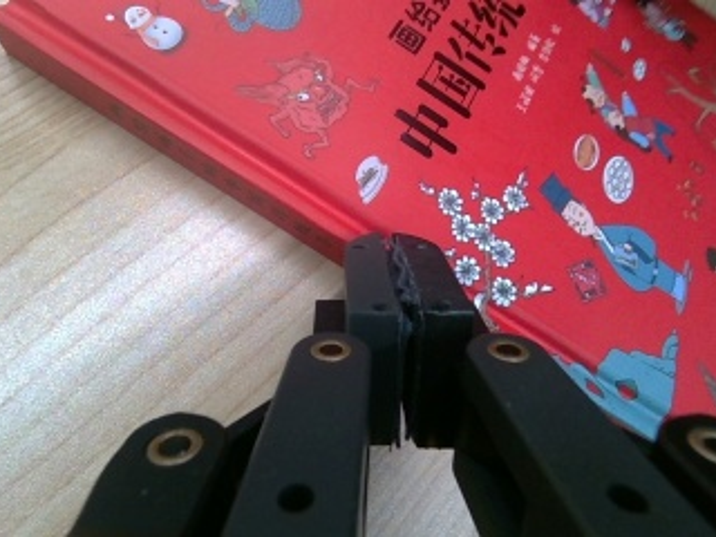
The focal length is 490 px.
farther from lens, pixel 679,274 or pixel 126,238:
pixel 679,274
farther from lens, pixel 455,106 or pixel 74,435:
pixel 455,106
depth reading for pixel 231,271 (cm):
11
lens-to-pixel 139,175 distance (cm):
11
